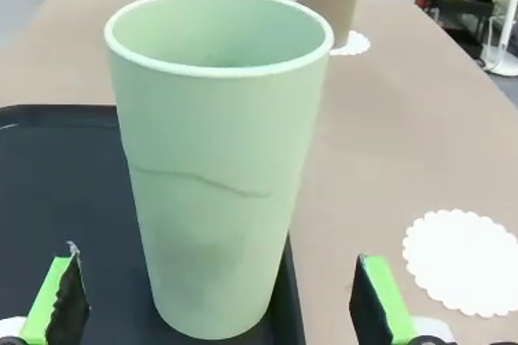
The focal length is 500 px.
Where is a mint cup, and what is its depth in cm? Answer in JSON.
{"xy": [219, 72], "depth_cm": 15.1}
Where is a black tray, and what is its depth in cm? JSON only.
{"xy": [29, 180], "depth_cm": 35.4}
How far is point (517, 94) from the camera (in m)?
2.33
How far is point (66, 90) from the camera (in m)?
0.48
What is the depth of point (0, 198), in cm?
33.6
